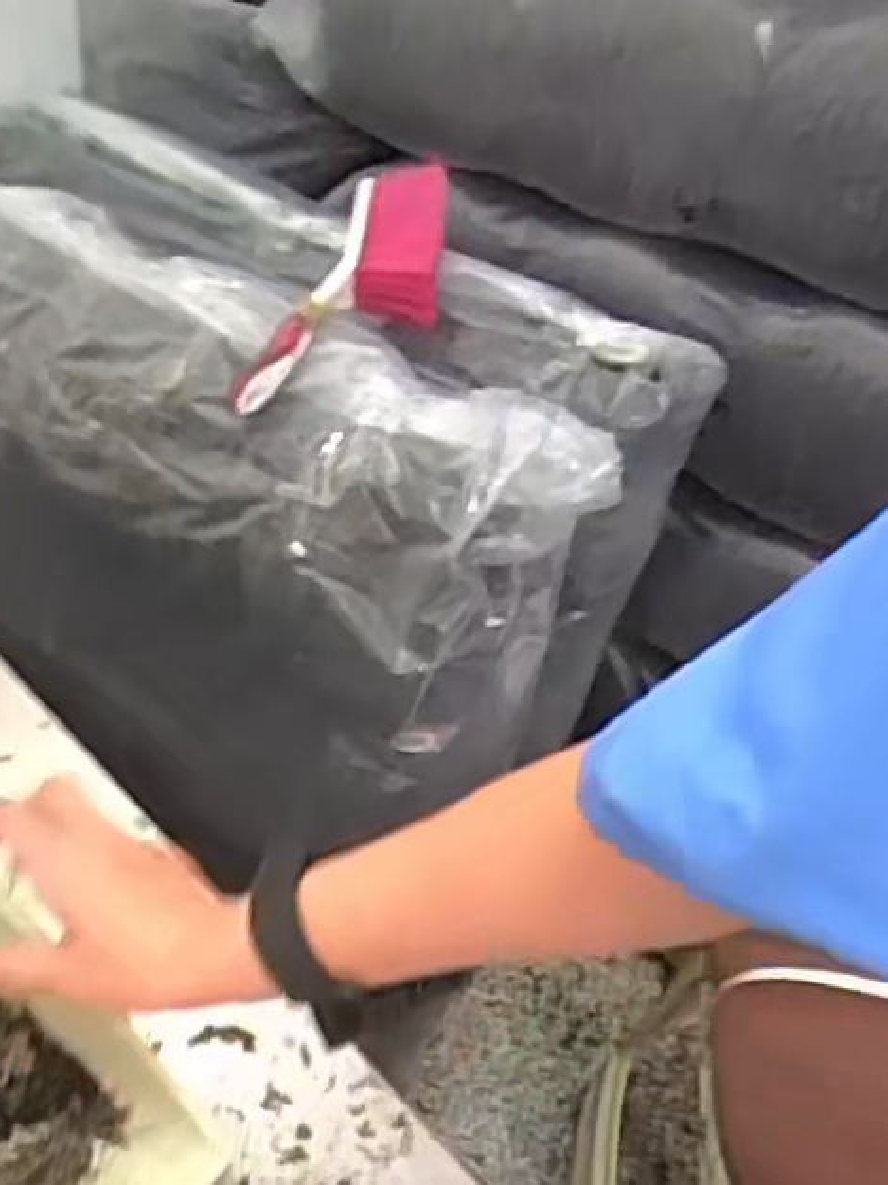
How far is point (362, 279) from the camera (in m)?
0.831
